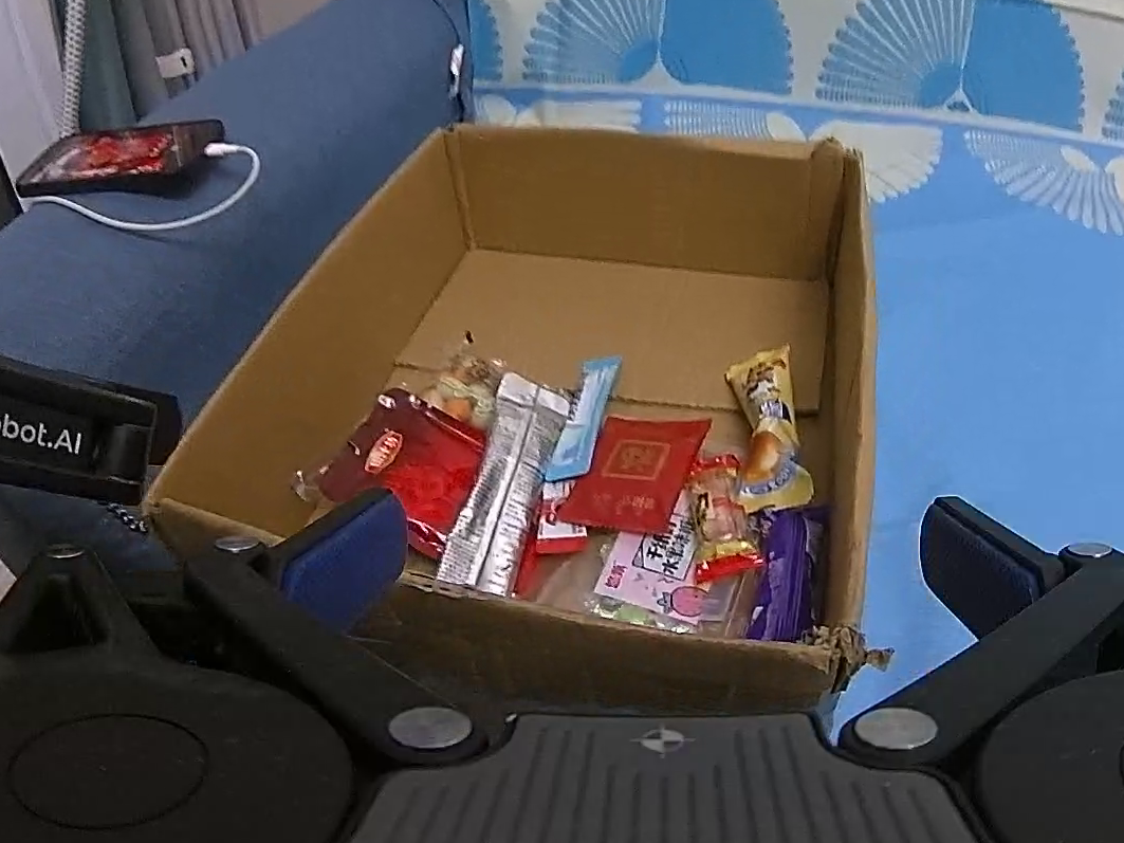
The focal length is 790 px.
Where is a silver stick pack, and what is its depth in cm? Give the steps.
Position in the image: (509, 482)
Edges: (477, 479), (538, 500)
Size in the image = √((538 - 477)² + (500 - 479)²) = 65 px
Actual size ≈ 3.1 cm
Depth = focal length · actual size / size in the image = 790 · 3.1 / 65 = 37.7 cm
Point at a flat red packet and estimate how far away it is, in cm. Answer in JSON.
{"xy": [636, 471], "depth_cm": 38.0}
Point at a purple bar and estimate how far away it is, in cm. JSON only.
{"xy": [790, 570], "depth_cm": 32.8}
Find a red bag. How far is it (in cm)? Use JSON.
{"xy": [403, 461], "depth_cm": 37.0}
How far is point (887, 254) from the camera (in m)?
0.594
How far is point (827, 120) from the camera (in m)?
0.747
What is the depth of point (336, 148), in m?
0.563
